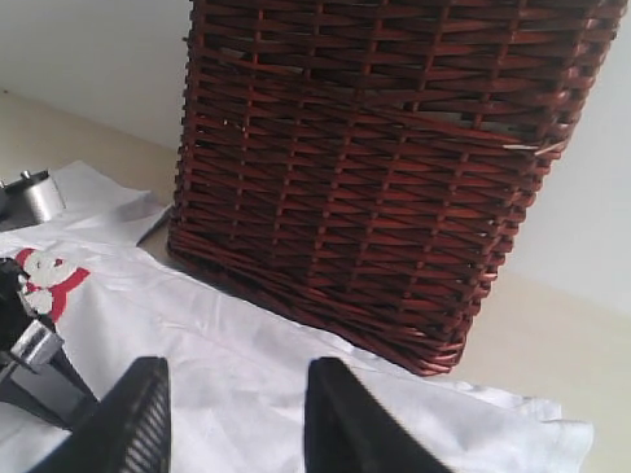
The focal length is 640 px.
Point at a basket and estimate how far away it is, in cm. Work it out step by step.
Location: (386, 88)
Endpoints: (192, 26), (542, 177)
Span in pixels = √((542 - 192)² + (177 - 26)²) = 381 px
Actual span ≈ 27.1 cm
Distance = focal length · actual span / span in pixels = 640 · 27.1 / 381 = 45.5 cm
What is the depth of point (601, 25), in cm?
36.5
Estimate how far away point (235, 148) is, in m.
0.510
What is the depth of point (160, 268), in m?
0.566
